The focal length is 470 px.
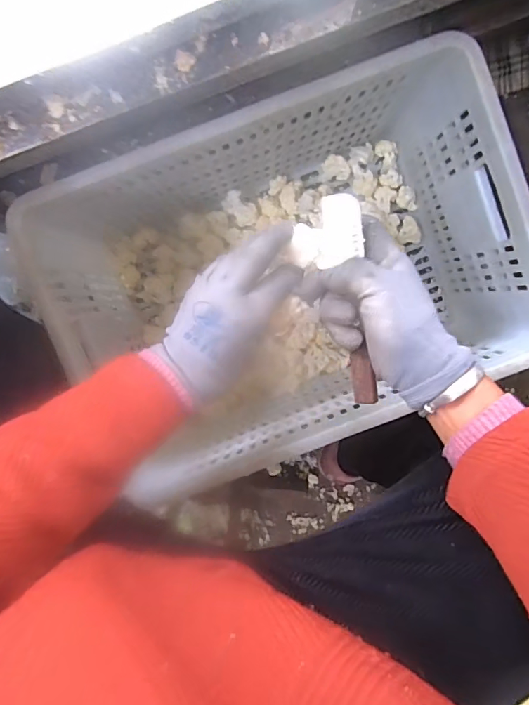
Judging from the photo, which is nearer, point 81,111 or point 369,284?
point 369,284

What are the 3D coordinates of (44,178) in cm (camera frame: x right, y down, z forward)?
(-23.4, -18.6, 49.4)

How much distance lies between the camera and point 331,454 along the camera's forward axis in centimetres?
69.4

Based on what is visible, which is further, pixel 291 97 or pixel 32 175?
pixel 32 175

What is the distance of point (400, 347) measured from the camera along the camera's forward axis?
1.024ft

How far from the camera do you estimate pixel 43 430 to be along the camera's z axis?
0.307m

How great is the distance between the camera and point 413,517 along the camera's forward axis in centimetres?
37.0

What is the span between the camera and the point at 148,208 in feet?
2.128

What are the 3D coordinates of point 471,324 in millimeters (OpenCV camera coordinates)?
(309, -42, 684)

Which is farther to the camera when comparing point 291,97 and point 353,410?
point 353,410

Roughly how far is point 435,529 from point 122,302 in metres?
0.553

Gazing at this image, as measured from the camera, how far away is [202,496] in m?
0.762

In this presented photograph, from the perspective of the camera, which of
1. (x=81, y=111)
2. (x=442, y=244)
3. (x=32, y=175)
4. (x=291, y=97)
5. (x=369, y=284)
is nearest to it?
(x=369, y=284)

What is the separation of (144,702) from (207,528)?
0.667 m

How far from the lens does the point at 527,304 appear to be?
521 millimetres

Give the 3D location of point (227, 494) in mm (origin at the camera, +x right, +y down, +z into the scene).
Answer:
(-60, 231, 772)

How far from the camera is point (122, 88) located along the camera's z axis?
347 millimetres

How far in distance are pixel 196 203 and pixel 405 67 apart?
1.079 feet

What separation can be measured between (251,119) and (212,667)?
46.1 cm

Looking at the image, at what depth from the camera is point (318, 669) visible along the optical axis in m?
0.179

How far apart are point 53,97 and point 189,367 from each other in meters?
0.223

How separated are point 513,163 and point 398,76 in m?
0.156

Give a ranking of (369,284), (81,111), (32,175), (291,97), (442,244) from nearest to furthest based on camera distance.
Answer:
(369,284), (81,111), (291,97), (32,175), (442,244)
